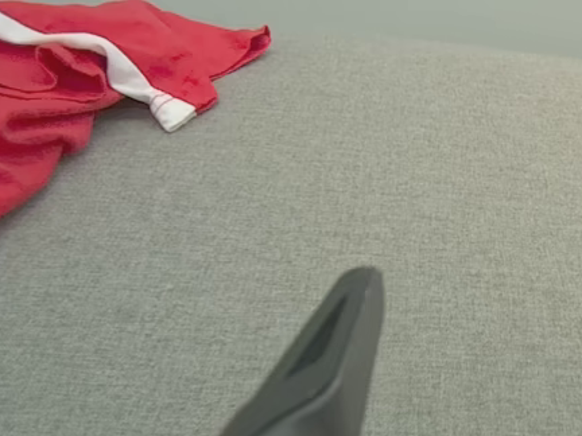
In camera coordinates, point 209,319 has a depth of 26.3 cm.
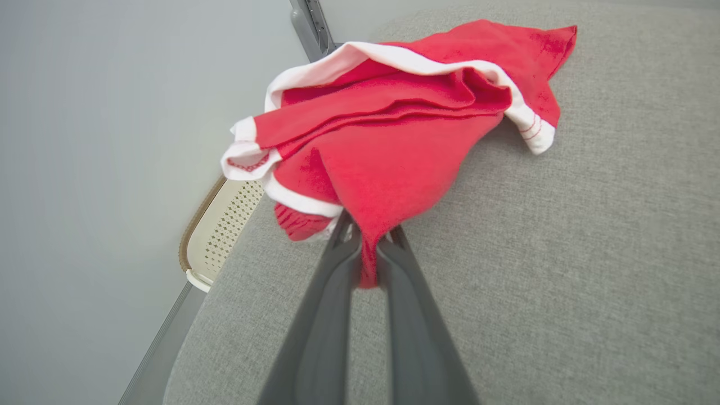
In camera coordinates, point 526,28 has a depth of 22.4 cm.
